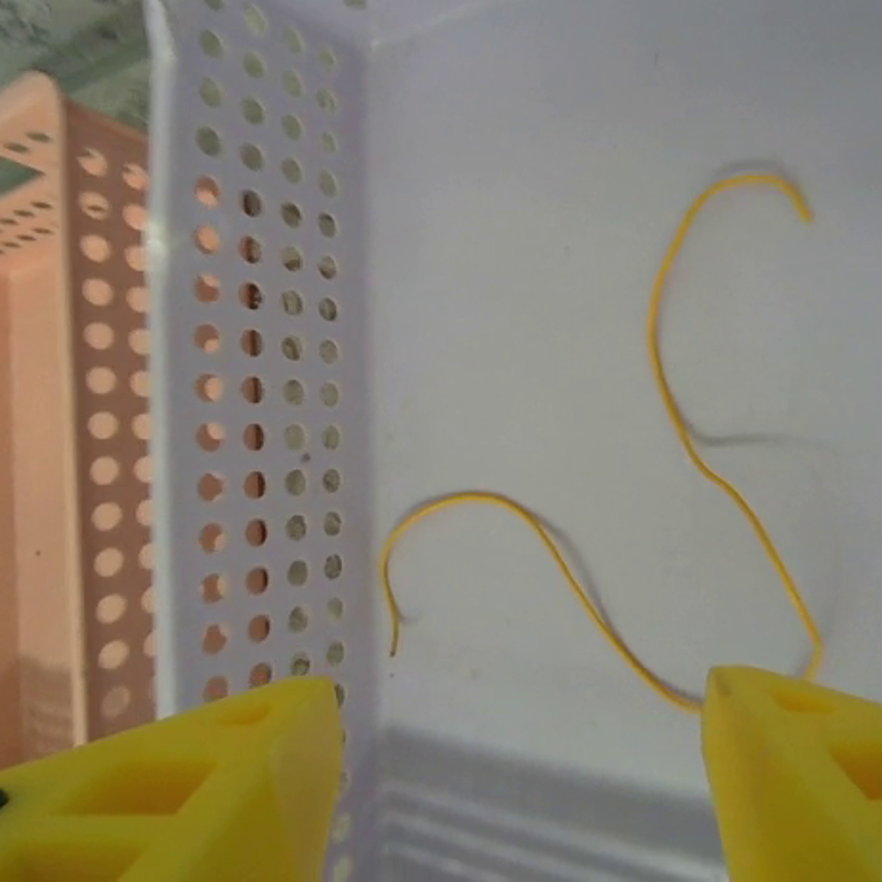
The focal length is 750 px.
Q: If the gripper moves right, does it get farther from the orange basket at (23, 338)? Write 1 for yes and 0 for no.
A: 1
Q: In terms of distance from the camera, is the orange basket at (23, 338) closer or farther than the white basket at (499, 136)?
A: farther
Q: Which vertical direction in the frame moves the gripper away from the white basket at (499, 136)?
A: down
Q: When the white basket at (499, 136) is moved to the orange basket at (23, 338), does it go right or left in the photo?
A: left
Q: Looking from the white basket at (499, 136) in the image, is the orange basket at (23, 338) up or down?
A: down
